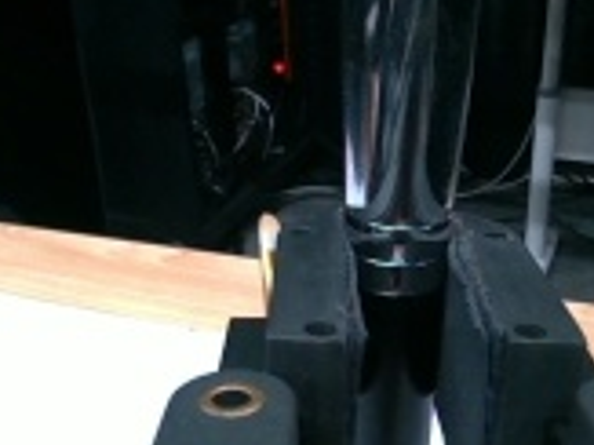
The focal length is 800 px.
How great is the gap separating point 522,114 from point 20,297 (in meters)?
1.497

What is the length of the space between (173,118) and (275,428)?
5.111 ft

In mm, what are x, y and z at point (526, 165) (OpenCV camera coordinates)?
(543, -132, 1858)

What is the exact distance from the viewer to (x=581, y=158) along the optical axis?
62.24 inches

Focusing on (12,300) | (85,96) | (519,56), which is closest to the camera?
(12,300)

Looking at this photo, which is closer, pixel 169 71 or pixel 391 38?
pixel 391 38

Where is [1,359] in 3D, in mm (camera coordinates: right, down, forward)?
(-135, 63, 366)

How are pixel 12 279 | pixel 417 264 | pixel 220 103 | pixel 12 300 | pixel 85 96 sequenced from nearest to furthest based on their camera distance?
pixel 417 264 < pixel 12 300 < pixel 12 279 < pixel 85 96 < pixel 220 103

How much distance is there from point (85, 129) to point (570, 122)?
36.60 inches

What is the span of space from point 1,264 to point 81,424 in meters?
0.199

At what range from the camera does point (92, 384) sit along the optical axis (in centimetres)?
34.4

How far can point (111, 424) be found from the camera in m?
0.320

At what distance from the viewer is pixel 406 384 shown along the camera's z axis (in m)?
0.093

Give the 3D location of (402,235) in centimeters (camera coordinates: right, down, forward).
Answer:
(1.1, 0.1, 8.5)

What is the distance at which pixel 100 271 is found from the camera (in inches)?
18.49

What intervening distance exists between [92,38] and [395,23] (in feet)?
4.629

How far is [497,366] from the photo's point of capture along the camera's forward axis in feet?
0.230

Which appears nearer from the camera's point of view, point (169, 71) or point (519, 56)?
point (169, 71)

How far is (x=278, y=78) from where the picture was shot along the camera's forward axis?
2.032m

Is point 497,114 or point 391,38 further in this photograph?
point 497,114

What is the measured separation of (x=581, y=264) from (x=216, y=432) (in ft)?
5.849

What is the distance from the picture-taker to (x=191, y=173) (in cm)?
165.3

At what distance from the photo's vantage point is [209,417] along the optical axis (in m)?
0.064
